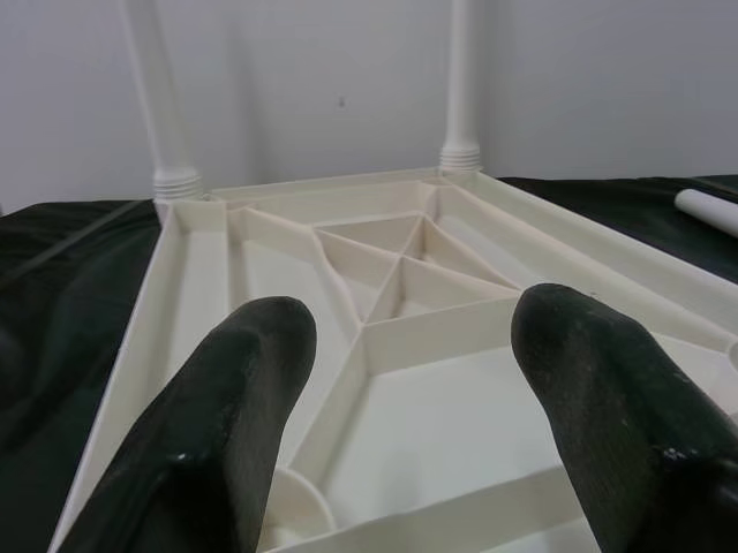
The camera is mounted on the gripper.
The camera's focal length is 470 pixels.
Q: What depth does the camera see the surface at (555, 391) at?
A: 8.7 cm
Q: Give an estimate of the distance between the surface at (555, 391) and the surface at (313, 348).
A: 5.1 cm
Q: depth from camera for the surface at (309, 320)
A: 10.3 cm
Q: Which object lies further away from the lens, the surface at (406, 322) or the surface at (313, 348)?
A: The surface at (406, 322)
Q: The surface at (610, 417) is less than 3 cm from camera, true? Reply YES or NO.
A: NO
